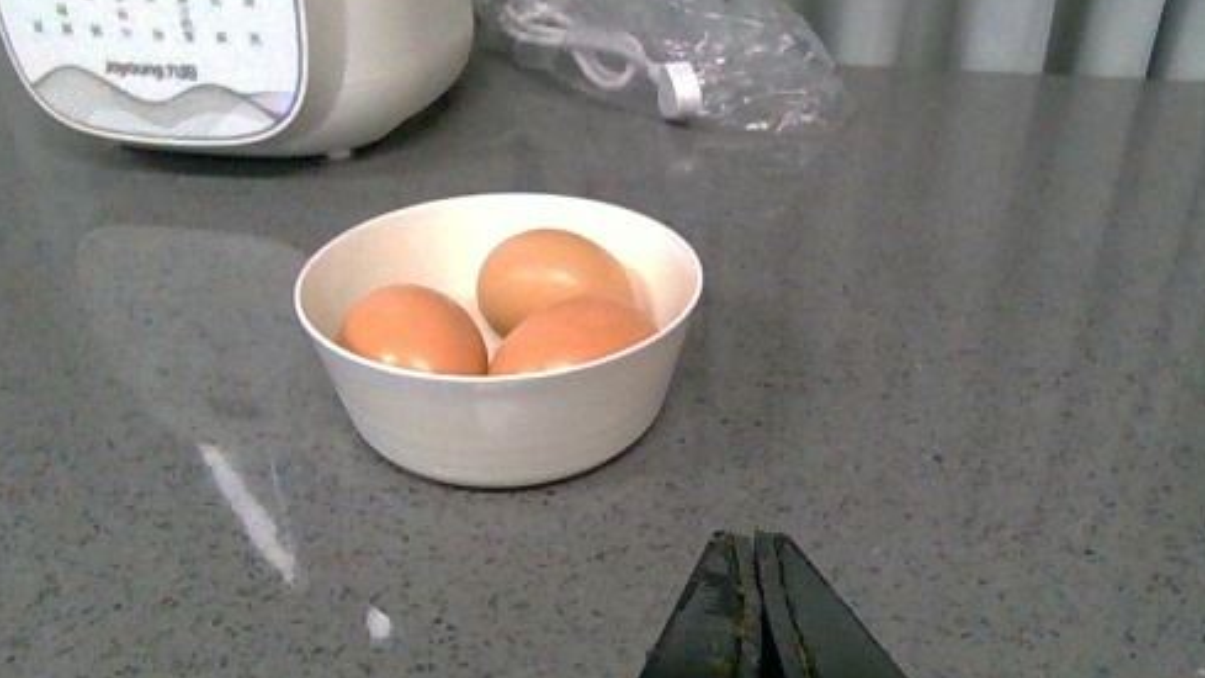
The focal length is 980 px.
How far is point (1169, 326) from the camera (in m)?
0.371
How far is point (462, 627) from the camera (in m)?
0.235
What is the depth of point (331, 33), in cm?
43.9
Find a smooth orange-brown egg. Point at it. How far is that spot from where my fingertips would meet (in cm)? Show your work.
Where the fingertips would meet: at (724, 560), depth ≈ 10.0 cm
Smooth orange-brown egg: at (407, 326), depth ≈ 27.1 cm
Forward = object depth - fingertip depth = 27.1 - 10.0 = 17.1 cm
Right of the fingertips ≈ -7.4 cm
Down from the fingertips ≈ -2.6 cm
Total distance = sqrt(forward^2 + right^2 + down^2) = sqrt(17.1^2 + (-7.4)^2 + (-2.6)^2) = 18.8 cm
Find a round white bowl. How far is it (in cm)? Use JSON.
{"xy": [533, 427], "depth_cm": 25.6}
